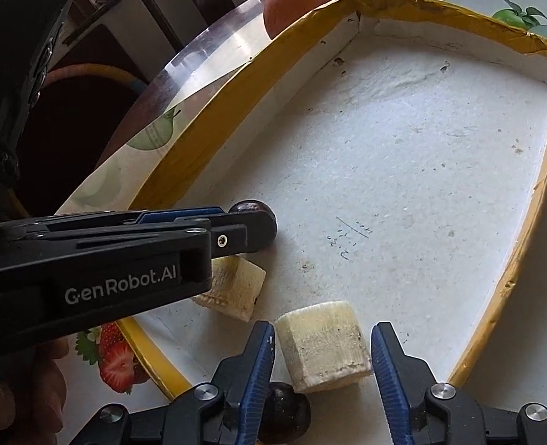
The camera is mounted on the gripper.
Q1. What's the distance to point (434, 299) from the camera position? A rough figure will do.
A1. The range from the camera to point (434, 299) is 13 cm.

Q2. I want to know how far point (51, 193) is from the camera. A rough figure will do.
A2. Along the camera's viewing axis, point (51, 193) is 115 cm out.

Q3. Ranking point (432, 282) and point (335, 57) by distance from the camera, which comes out farther?
A3. Of the pair point (432, 282) and point (335, 57), the one farther out is point (335, 57).

Q4. Which is further into the scene, point (194, 411) or point (308, 148)?
A4. Between point (194, 411) and point (308, 148), the more distant from the lens is point (308, 148).

Q5. Please tell me the depth of point (234, 95) as seen from the camera. A rough figure will do.
A5. The distance from the camera to point (234, 95) is 21 cm.

